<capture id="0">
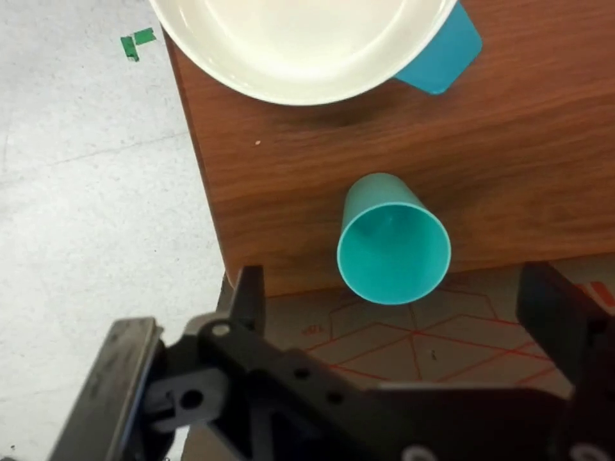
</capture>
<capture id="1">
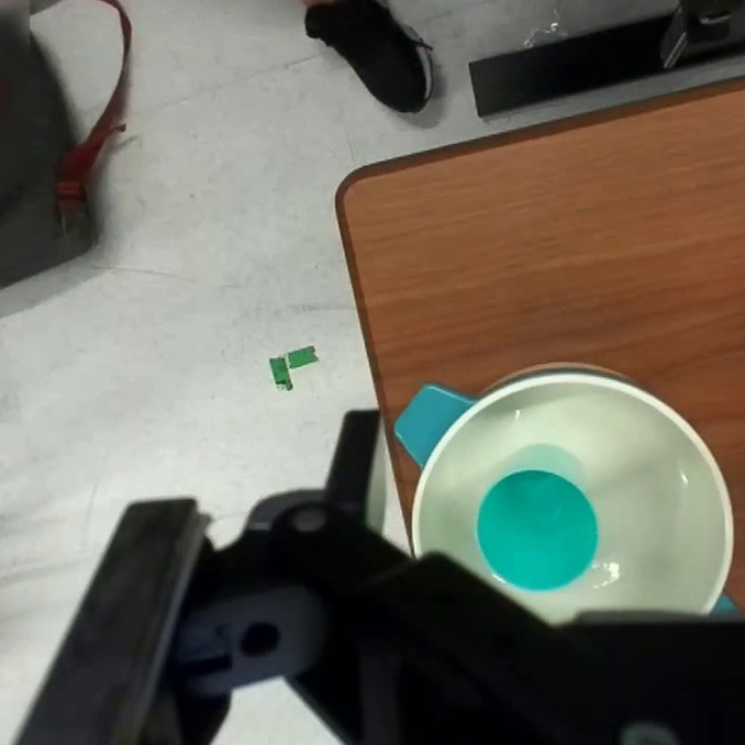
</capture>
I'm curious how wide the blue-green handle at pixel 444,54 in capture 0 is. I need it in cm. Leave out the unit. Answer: 1.8
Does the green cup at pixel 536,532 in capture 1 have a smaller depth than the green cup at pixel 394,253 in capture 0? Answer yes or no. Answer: no
